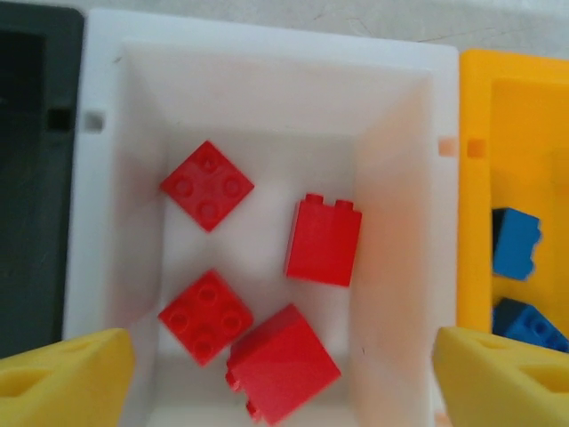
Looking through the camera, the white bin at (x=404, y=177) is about 13.2 centimeters away.
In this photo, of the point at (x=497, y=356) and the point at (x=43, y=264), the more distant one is the point at (x=43, y=264).
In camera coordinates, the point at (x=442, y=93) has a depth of 11.6 centimeters.
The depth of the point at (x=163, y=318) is 15.5 centimeters.
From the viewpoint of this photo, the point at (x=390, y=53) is 11.5 centimeters away.
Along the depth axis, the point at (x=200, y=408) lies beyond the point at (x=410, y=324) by 5.3 centimeters.
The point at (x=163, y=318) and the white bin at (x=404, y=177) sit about 11.8 centimeters from each other.
